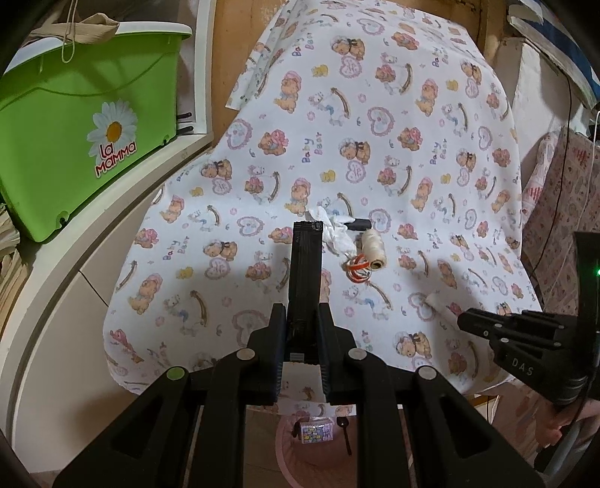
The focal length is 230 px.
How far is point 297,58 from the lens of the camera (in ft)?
0.611

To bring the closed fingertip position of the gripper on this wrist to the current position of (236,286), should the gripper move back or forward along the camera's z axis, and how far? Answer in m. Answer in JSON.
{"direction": "forward", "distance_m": 0.075}

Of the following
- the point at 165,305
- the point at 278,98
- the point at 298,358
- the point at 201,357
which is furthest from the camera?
the point at 278,98

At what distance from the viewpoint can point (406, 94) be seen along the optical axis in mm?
202

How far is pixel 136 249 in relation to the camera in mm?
216

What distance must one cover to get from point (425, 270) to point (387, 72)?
23.8 cm

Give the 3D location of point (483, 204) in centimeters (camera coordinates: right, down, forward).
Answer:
(29.7, -7.4, 27.8)

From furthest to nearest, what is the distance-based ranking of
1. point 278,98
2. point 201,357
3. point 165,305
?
point 278,98
point 165,305
point 201,357

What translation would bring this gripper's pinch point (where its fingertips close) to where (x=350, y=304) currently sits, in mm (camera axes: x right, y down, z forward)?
(48, 14, 73)

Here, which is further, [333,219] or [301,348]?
[333,219]

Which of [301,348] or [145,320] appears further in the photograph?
[145,320]

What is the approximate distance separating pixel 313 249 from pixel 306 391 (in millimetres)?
105

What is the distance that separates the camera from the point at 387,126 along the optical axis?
0.230 metres

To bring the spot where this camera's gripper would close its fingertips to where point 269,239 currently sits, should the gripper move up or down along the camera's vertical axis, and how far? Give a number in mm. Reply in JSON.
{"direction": "up", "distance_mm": 48}

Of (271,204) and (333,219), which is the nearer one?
(333,219)

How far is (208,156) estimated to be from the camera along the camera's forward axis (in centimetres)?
23.4

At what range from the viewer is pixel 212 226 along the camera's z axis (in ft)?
0.862

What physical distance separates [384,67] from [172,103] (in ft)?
1.373

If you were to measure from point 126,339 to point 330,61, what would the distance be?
1.130 feet

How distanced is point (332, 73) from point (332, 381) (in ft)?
0.907

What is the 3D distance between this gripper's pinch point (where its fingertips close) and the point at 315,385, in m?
0.069

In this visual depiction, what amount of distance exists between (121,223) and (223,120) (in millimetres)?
340

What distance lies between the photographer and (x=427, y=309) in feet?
0.670

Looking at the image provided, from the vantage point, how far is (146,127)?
31.7 centimetres

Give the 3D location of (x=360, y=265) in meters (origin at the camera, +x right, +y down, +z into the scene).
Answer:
(0.060, 0.015, 0.218)

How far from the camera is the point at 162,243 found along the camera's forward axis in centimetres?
23.2

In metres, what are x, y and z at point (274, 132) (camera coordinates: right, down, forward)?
(-0.026, -0.130, 0.230)
